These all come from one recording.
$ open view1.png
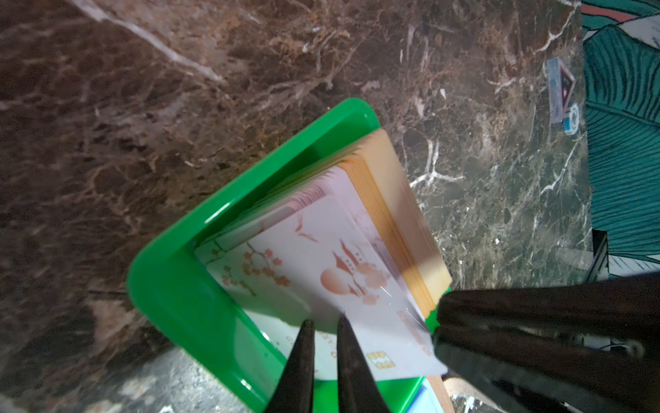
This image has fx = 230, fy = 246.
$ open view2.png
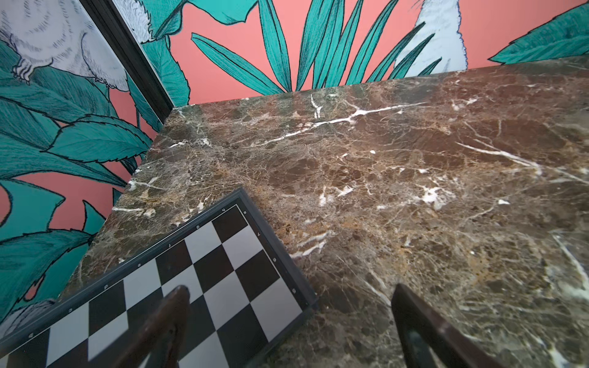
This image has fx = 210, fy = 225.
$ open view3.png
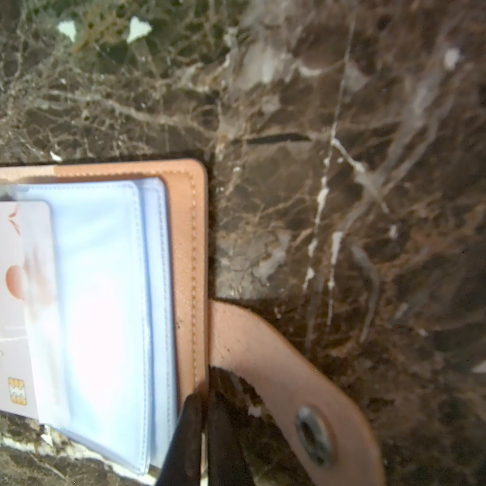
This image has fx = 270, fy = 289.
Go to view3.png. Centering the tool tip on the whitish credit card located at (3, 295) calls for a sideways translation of 80 mm to the left.
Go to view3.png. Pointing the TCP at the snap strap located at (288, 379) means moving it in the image up.
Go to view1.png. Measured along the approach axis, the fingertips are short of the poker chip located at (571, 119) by 260 mm.
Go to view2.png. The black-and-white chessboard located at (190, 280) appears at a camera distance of 168 mm.
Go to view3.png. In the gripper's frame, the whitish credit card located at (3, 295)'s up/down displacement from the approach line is 24 mm up.
